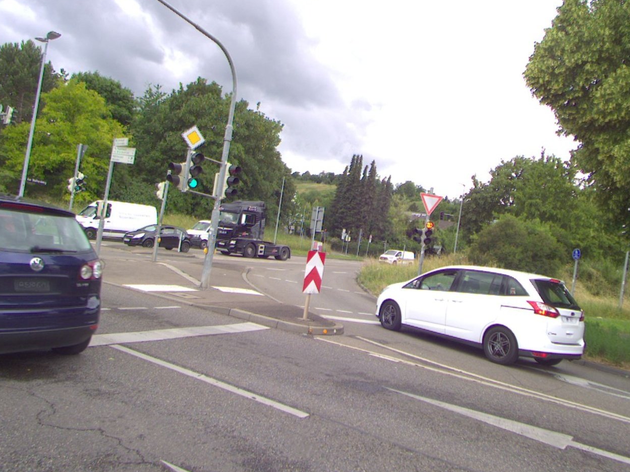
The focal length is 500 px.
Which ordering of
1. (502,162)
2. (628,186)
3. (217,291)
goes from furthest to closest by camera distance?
1. (502,162)
2. (217,291)
3. (628,186)

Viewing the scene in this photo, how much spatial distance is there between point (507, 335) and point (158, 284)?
8200mm

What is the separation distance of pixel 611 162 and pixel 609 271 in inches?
816

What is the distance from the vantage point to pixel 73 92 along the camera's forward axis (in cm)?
4944

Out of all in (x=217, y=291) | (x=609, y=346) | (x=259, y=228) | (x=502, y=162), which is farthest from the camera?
(x=502, y=162)

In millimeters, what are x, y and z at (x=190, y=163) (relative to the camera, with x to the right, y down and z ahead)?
(-13851, -7820, 57106)

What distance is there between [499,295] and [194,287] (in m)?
7.33

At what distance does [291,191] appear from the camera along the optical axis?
2858 inches

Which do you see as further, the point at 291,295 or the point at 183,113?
the point at 183,113

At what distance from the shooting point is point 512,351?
26.9 feet

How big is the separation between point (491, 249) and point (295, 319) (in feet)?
65.9

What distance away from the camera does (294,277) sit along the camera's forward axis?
22305mm

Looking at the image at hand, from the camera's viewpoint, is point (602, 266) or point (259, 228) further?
point (259, 228)

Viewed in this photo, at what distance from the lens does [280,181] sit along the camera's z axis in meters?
71.3

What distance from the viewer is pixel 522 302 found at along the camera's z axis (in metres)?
8.32

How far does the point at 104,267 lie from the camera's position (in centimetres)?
465

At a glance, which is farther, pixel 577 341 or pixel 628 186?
pixel 628 186

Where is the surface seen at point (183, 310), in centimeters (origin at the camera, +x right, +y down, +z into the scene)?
(-239, 132, 924)

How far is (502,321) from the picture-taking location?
8473 mm

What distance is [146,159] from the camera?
56.5m

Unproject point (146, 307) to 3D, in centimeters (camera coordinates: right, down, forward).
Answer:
(-299, 123, 908)

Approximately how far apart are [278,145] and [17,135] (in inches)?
1142

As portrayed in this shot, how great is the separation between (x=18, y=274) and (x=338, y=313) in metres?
8.96
